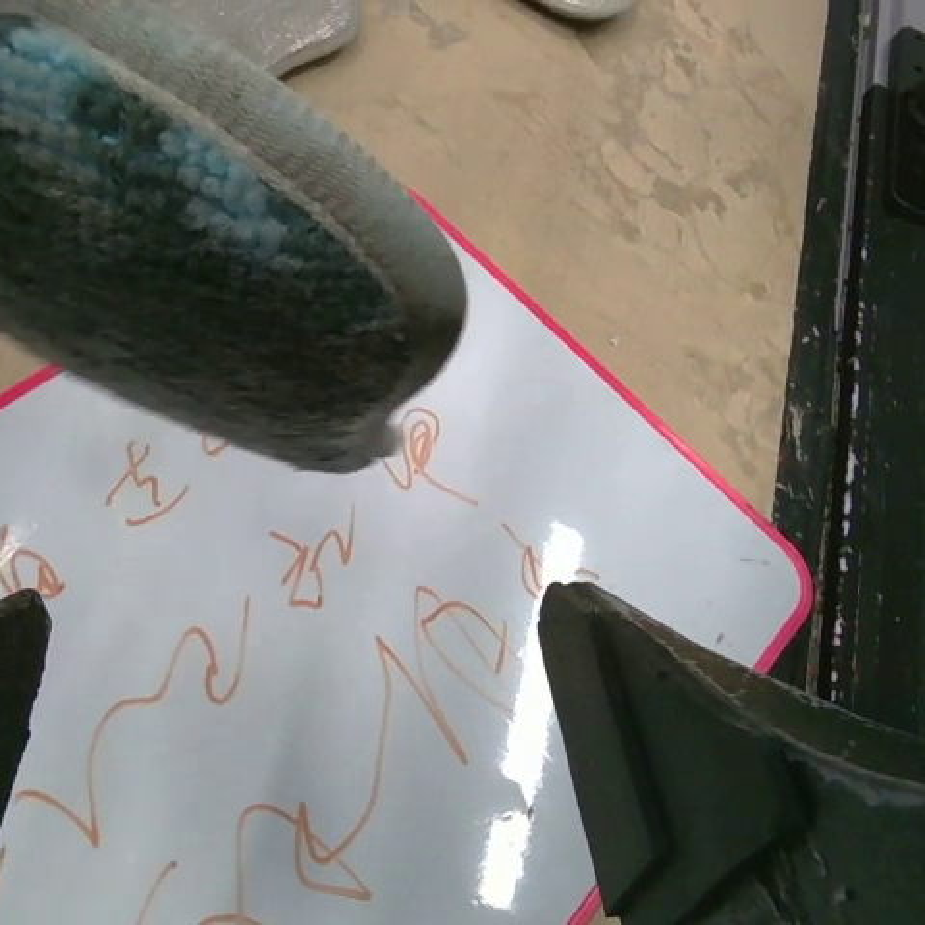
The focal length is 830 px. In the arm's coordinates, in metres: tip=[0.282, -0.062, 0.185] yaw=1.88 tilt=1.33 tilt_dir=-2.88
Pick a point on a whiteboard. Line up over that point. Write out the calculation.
Whiteboard: pixel (295, 769)
Where the gripper would land: (307, 605)
Gap right in the picture ≈ 0.018 m
Gap up in the picture ≈ -0.005 m
Picture right, in the arm's axes = (cos(yaw), sin(yaw)) = (cos(1.88), sin(1.88)) = (-0.304, 0.953)
Picture up, in the arm's axes = (-sin(yaw), cos(yaw)) = (-0.953, -0.304)
Move = gap right × picture right + gap up × picture up = 0.018 × (-0.304, 0.953) + (-0.005) × (-0.953, -0.304) = (-0.001, 0.019) m
Target = tip + move = (0.282, -0.062) + (-0.001, 0.019) = (0.281, -0.043) m
Length of the move = √((-0.001)² + 0.019²) = 0.019 m
Lined up to begin with (within 0.02 m)? 0.019 < 0.02, so yes
